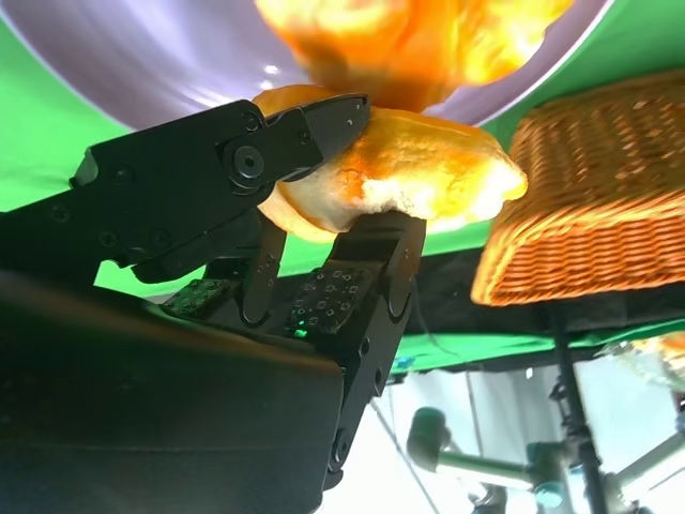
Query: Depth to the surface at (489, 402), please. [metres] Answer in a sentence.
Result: The camera is 1.606 metres from the surface at (489, 402).
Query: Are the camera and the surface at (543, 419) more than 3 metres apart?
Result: No.
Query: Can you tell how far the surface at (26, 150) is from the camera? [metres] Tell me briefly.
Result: Approximately 0.210 metres.
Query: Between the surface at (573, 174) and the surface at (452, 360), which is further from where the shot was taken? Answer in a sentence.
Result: I think the surface at (452, 360).
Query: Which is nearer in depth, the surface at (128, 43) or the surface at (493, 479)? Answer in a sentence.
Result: The surface at (128, 43) is nearer the lens.
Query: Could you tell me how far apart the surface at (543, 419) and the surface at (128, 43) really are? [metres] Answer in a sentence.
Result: It's about 1.507 metres.
